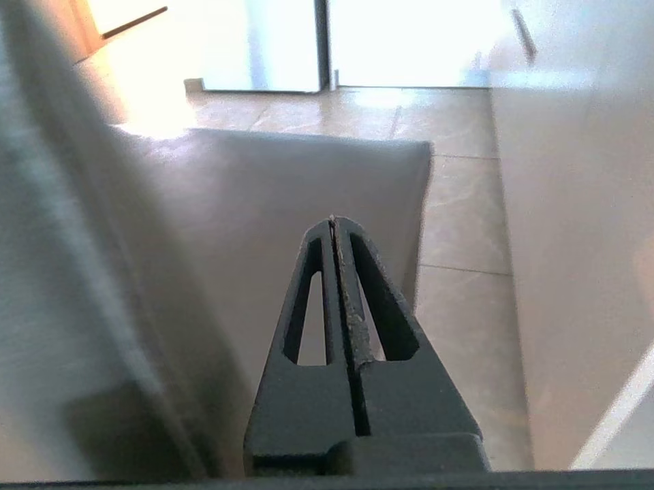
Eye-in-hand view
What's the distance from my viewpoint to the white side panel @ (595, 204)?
51.2 centimeters
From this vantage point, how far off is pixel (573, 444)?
49.6 centimeters
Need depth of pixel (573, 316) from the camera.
54.1 centimeters
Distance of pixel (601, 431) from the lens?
43.6 centimeters
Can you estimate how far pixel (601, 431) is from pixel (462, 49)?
180.7 centimeters
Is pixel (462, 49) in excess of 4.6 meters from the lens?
no
